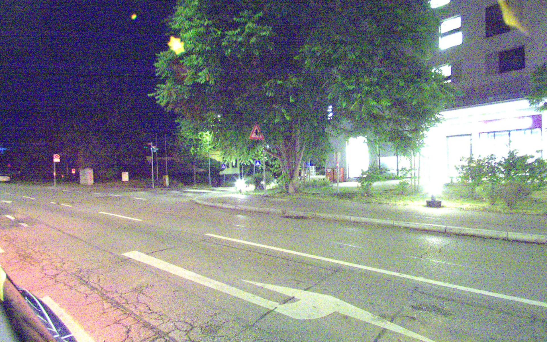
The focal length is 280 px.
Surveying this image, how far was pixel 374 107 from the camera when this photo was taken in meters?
8.38

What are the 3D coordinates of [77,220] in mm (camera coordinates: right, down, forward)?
(-5842, 1481, 8640)

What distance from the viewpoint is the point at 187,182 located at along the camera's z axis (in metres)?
38.3

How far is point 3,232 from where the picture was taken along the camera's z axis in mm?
7089

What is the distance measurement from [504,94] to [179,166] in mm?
34498

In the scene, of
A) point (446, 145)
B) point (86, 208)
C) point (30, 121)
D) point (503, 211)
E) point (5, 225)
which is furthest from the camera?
point (30, 121)

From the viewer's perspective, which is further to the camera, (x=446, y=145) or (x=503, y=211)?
(x=446, y=145)

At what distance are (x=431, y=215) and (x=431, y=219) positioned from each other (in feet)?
1.87

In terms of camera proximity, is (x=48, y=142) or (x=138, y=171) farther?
(x=138, y=171)

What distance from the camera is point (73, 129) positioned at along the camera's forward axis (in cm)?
2765

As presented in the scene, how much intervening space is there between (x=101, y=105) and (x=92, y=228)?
28.1 meters

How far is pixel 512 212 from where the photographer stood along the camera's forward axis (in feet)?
24.0

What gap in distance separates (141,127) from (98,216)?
1071 inches

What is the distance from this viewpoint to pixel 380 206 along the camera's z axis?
8.84 metres

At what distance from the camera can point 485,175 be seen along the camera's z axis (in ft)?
32.4

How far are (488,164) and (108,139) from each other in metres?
34.4

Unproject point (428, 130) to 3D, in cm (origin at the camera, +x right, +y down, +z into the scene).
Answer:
(645, -157, 1151)

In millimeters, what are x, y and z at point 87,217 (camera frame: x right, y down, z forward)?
(-5765, 1468, 8985)

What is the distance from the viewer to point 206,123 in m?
11.5

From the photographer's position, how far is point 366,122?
36.7ft

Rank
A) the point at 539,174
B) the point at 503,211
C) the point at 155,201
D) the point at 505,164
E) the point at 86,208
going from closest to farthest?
the point at 503,211 → the point at 539,174 → the point at 505,164 → the point at 86,208 → the point at 155,201

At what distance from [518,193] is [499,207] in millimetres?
580

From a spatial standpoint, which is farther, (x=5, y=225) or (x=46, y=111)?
(x=46, y=111)
